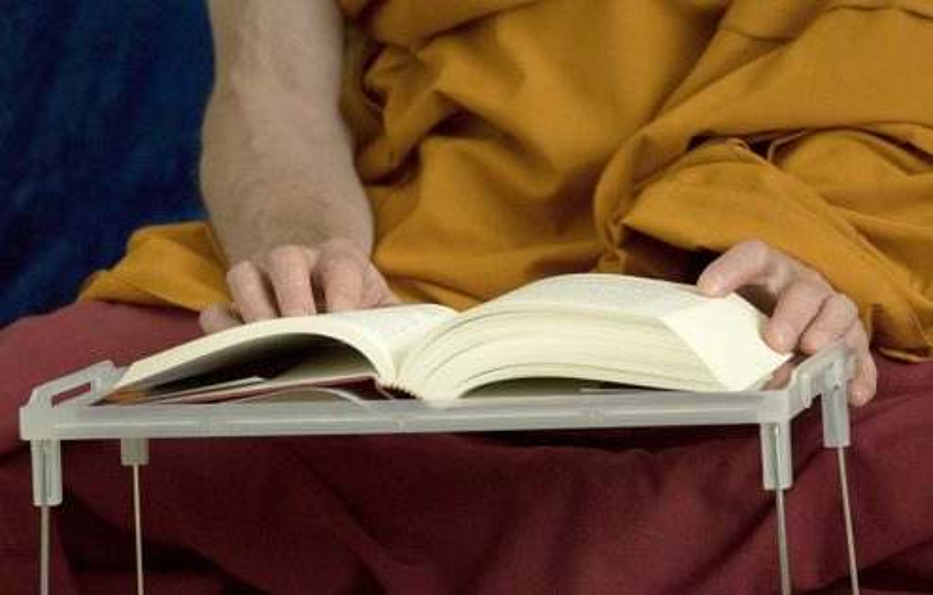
viewer distance to the open book (feet):
4
range to the point at (195,486) (feet):
5
nearest pick (the point at (201,463), the point at (172,397)):
point at (172,397)
the point at (312,204) depth from viewpoint (feet):
6
measured distance the open book at pixel (480,348) to the point at (201,463) (feet):
1
range the point at (195,486) to the point at (312,204) (feet):
1
